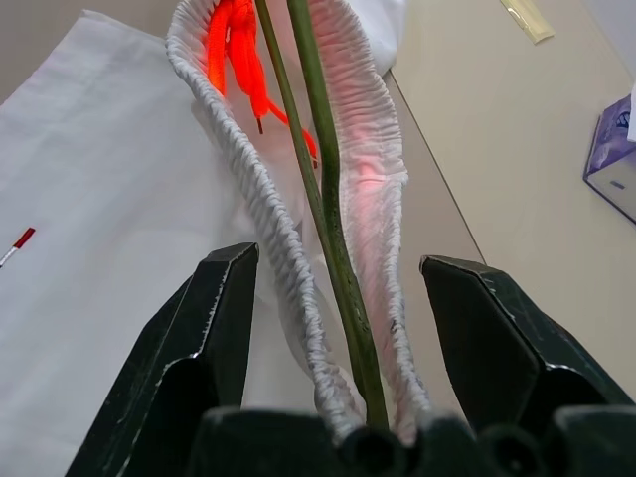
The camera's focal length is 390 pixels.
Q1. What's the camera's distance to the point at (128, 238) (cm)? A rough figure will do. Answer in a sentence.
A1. The point at (128, 238) has a depth from the camera of 21 centimetres.

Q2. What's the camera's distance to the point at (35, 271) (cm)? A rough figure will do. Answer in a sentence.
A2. The point at (35, 271) has a depth from the camera of 19 centimetres.

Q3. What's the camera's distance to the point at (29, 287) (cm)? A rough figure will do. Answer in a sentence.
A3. The point at (29, 287) has a depth from the camera of 19 centimetres.

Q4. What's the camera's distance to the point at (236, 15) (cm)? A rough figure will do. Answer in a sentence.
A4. The point at (236, 15) has a depth from the camera of 15 centimetres.

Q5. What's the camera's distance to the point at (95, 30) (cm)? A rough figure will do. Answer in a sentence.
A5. The point at (95, 30) has a depth from the camera of 25 centimetres.

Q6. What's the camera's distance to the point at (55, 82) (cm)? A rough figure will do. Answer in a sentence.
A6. The point at (55, 82) has a depth from the camera of 23 centimetres.

